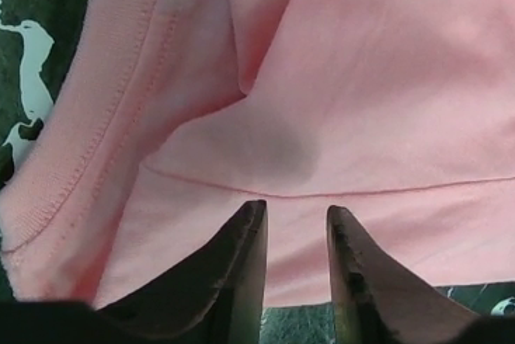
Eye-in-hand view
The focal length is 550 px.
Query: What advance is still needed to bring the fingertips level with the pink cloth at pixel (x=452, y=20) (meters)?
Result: About 0.052 m
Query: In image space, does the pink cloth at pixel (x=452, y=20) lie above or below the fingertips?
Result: Above
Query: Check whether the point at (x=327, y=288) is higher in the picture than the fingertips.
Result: No
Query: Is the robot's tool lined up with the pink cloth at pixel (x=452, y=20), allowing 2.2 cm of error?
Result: No
